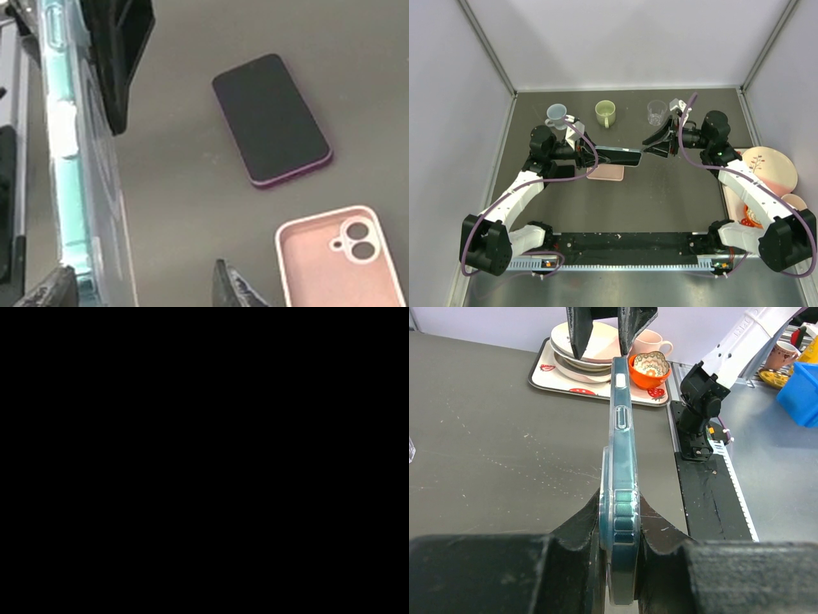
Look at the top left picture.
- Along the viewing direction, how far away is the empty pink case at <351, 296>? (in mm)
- ~441 millimeters
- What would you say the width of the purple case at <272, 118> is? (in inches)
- ~2.7 inches
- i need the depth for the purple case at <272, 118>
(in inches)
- ~22.1 inches
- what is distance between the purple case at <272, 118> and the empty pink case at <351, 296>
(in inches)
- ~7.3 inches
